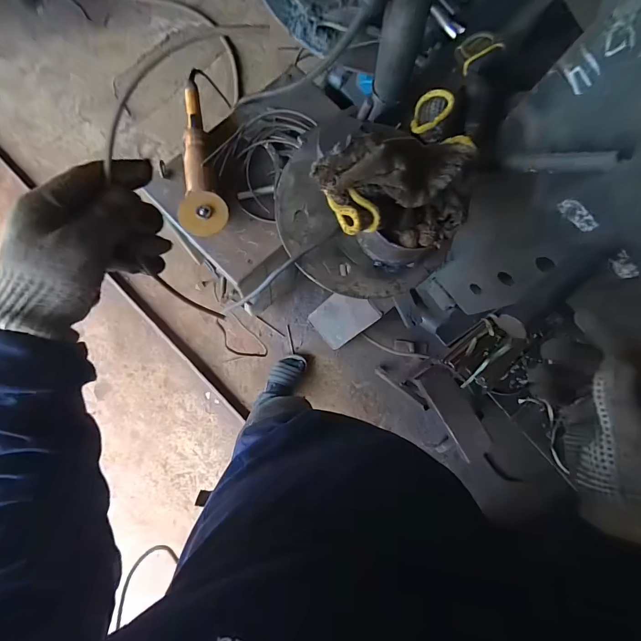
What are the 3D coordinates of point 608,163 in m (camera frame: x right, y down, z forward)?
(0.289, -0.158, 0.350)

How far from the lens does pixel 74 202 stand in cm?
26.3

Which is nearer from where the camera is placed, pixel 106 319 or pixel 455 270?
pixel 455 270

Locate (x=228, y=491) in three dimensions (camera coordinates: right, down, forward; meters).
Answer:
(-0.097, 0.180, 0.366)

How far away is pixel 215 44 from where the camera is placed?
140.9 centimetres

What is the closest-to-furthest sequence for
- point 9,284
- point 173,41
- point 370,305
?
point 9,284 → point 370,305 → point 173,41

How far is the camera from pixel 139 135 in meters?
1.306

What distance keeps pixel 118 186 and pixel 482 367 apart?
861 mm

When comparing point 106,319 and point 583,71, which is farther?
point 106,319

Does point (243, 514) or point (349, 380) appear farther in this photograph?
point (349, 380)

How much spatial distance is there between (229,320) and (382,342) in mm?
559

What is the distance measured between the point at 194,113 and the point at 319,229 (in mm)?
540

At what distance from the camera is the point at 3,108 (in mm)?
1296

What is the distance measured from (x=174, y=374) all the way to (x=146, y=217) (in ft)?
3.426

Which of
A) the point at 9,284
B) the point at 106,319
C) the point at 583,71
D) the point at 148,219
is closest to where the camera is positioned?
the point at 9,284

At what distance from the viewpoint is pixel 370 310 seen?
3.525 feet

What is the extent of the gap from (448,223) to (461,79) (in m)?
0.270

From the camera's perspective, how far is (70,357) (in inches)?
10.75

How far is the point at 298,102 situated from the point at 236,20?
0.910 metres

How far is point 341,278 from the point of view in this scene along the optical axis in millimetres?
456

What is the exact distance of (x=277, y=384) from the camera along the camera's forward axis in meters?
1.195

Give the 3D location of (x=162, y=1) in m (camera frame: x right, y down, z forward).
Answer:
(-0.641, -1.296, 1.413)

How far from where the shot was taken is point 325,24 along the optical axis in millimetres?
538
